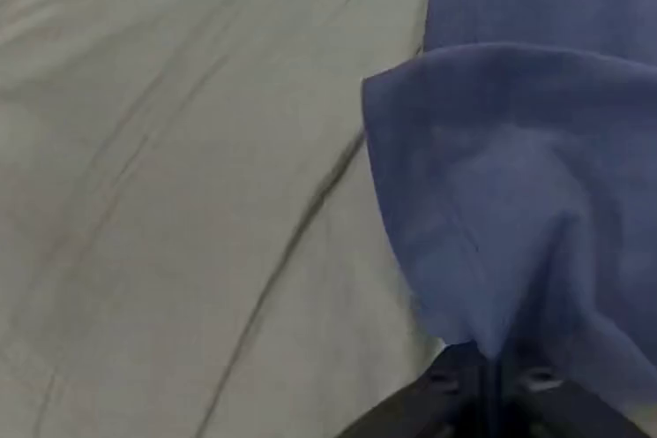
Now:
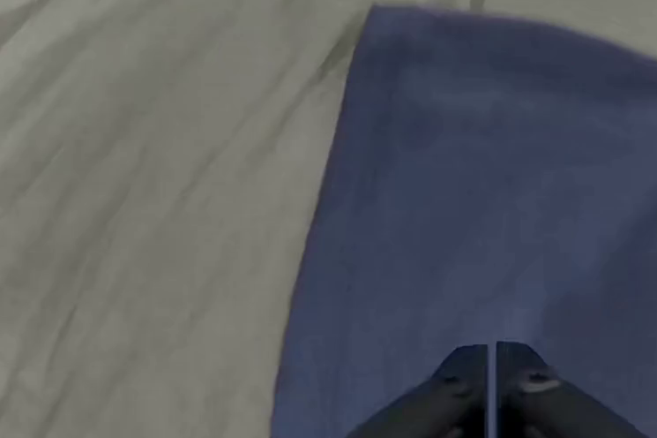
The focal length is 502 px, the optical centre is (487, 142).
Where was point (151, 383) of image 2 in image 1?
[310, 44]
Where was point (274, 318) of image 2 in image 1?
[414, 0]
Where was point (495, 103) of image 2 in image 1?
out of view
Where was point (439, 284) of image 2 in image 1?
out of view
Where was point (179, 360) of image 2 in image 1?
[336, 28]
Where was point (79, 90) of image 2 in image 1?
out of view
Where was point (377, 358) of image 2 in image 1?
[493, 21]
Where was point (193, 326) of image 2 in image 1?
[349, 8]
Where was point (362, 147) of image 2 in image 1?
out of view
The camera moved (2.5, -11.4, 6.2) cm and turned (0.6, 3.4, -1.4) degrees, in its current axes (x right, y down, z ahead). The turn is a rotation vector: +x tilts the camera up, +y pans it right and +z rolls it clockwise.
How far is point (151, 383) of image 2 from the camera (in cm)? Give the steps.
Match in image 1: (310, 44)
Lens distortion: too large to triangulate
Depth ≈ 12.3 cm
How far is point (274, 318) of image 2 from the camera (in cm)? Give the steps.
Match in image 1: (414, 0)
Lens distortion: too large to triangulate
Depth ≈ 14.3 cm
